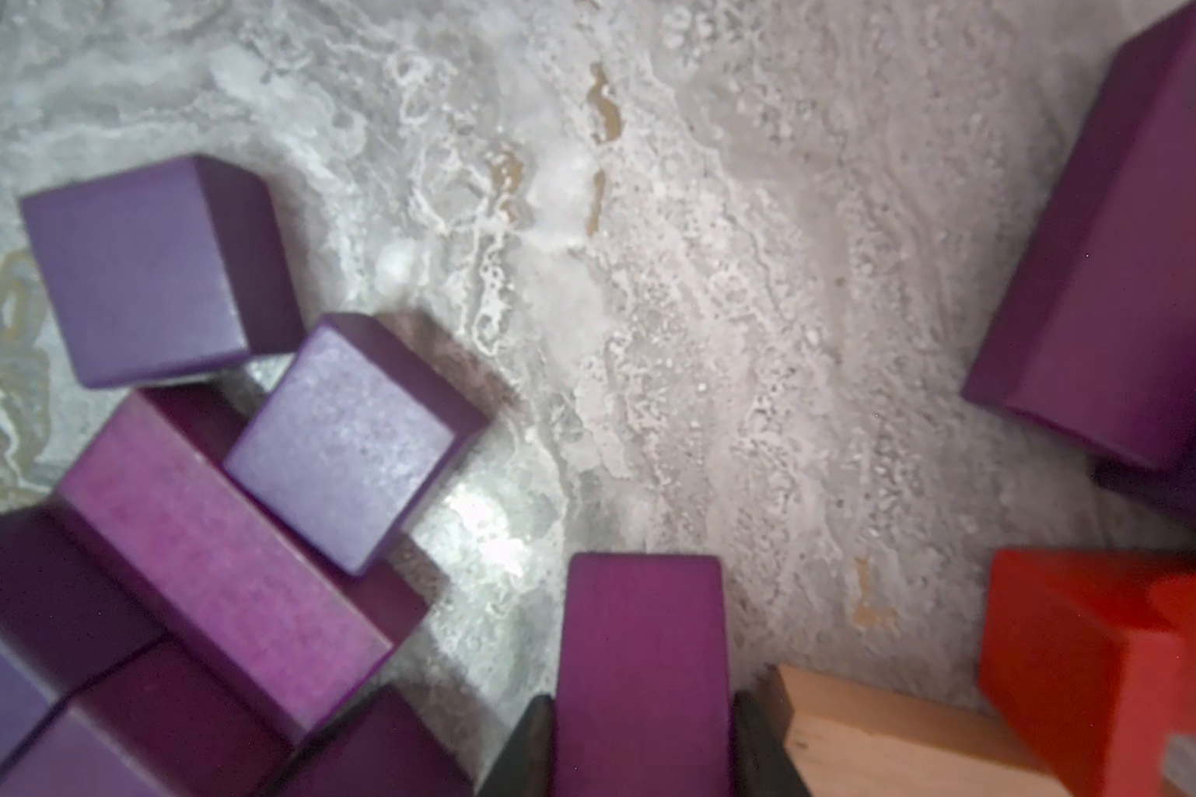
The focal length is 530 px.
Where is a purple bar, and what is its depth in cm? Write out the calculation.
Pixel: (295, 631)
Edge pixels: (106, 424), (365, 681)
Size in the image = √((365 - 106)² + (681 - 424)²) = 365 px
True size ≈ 5.8 cm
Depth = focal length · true size / size in the image = 530 · 5.8 / 365 = 8.4 cm
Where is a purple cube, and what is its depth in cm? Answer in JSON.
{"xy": [160, 258], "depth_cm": 8.2}
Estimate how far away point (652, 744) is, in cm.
8.5
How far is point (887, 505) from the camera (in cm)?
9.9
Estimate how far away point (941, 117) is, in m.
0.088
